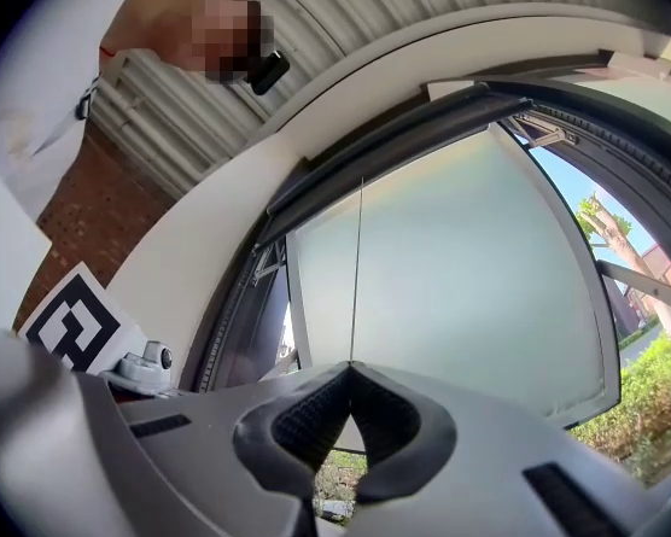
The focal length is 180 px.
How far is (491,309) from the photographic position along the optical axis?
299mm

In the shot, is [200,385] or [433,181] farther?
[433,181]

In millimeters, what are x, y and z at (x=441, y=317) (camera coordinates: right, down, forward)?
(235, 111, 361)

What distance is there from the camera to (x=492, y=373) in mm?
263

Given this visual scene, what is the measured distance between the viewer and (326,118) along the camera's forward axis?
967 millimetres

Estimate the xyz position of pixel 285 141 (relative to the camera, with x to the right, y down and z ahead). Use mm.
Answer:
(-346, -840, 1069)

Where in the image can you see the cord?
(356, 275)

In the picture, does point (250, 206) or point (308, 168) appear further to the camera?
point (308, 168)

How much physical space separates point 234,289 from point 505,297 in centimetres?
64.8

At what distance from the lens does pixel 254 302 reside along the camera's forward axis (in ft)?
1.65

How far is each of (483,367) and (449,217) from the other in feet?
1.17

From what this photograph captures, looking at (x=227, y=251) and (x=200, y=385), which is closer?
(x=200, y=385)

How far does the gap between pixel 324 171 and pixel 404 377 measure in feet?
2.03

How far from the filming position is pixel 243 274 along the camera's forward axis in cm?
49.6

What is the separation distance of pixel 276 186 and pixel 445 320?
914mm

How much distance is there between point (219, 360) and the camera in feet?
1.15

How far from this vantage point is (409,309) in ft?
1.34

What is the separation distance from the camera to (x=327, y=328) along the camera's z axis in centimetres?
53.3
